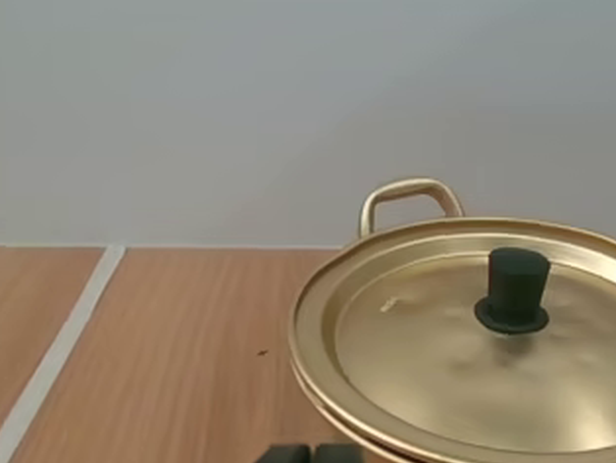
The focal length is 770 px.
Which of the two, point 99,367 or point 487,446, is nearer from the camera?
point 487,446

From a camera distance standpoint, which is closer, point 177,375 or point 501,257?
point 501,257

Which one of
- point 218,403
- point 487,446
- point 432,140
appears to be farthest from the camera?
point 432,140

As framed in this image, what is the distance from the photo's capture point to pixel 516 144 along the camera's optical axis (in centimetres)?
45.8

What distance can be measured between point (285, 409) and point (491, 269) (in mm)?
132

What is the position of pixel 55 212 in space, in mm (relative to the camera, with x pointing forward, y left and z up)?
(497, 155, 11)

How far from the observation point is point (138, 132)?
1.542 ft

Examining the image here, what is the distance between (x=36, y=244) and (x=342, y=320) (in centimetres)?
28.8

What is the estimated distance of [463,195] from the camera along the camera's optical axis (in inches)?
18.71

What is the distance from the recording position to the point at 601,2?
417 millimetres

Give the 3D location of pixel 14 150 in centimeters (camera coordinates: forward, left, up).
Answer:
(48.0, 17.3, 4.8)

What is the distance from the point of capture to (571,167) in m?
0.463

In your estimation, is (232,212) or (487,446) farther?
(232,212)

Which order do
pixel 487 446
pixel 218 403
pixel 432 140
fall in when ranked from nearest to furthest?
pixel 487 446, pixel 218 403, pixel 432 140

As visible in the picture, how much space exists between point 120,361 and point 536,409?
0.751 ft

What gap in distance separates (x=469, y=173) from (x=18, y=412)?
282 mm

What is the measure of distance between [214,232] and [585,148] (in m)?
0.237

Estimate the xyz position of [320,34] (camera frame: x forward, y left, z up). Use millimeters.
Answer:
(436, -8, 110)

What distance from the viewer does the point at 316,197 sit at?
1.583 feet

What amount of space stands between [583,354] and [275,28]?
26.3cm

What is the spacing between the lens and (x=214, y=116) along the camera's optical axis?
46.2 centimetres

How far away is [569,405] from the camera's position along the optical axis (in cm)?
23.5

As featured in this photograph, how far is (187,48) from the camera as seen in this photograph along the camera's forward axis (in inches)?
17.52
